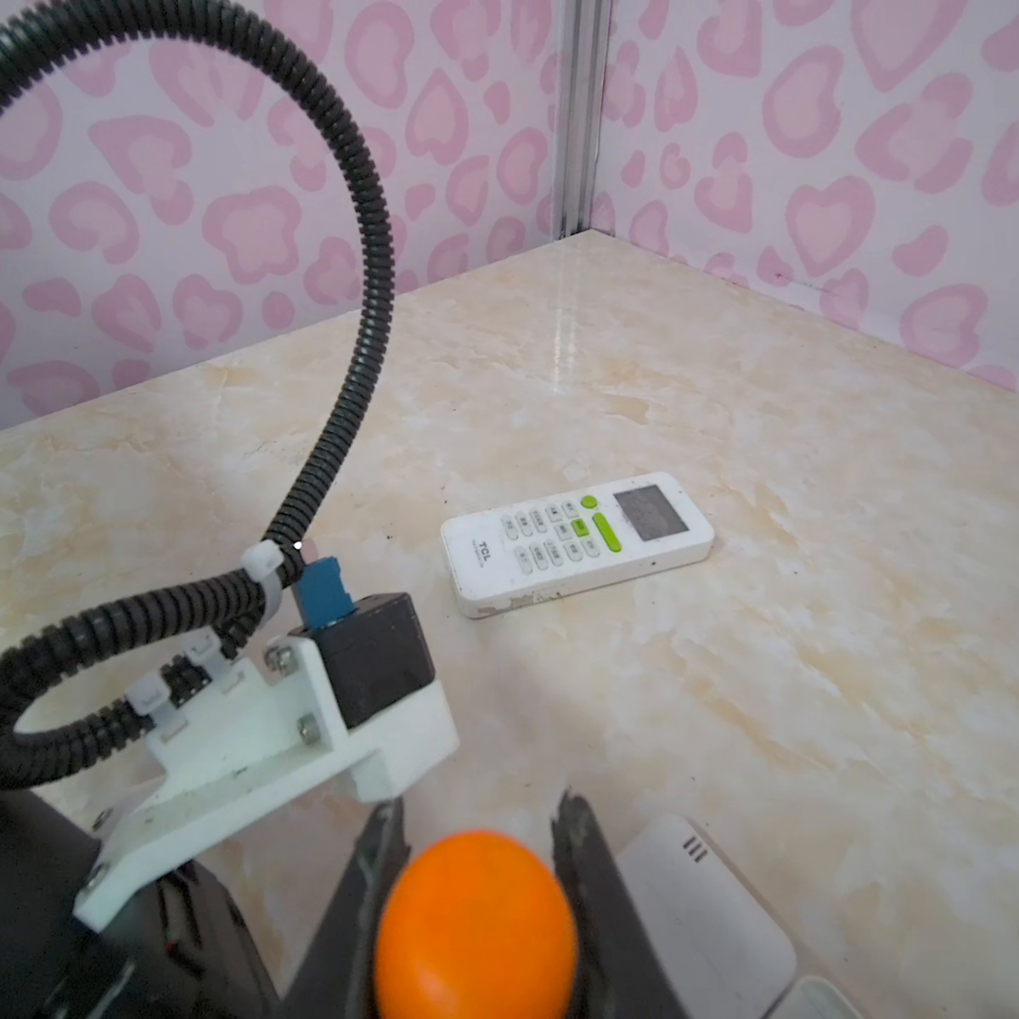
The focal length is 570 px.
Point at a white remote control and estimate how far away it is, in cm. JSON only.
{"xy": [554, 546], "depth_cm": 29.8}
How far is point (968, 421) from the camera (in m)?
0.380
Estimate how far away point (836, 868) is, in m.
0.203
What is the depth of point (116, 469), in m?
0.379
